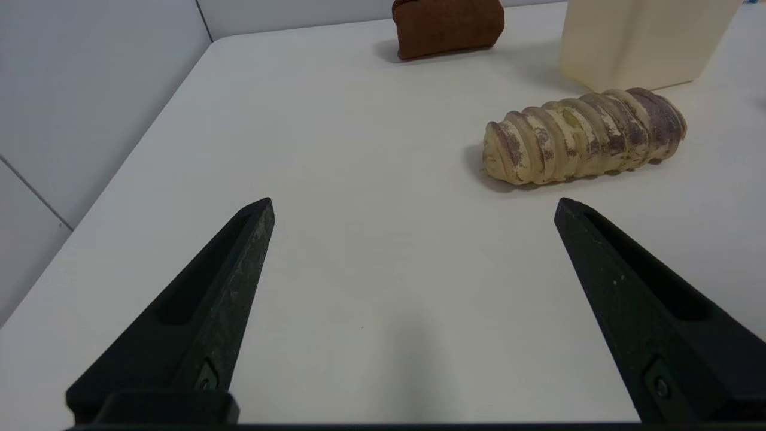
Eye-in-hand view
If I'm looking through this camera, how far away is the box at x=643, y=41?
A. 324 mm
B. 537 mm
A
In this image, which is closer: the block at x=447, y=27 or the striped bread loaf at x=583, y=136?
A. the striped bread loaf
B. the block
A
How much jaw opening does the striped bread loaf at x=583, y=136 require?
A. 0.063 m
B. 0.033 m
A
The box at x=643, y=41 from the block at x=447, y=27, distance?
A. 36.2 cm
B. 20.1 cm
B
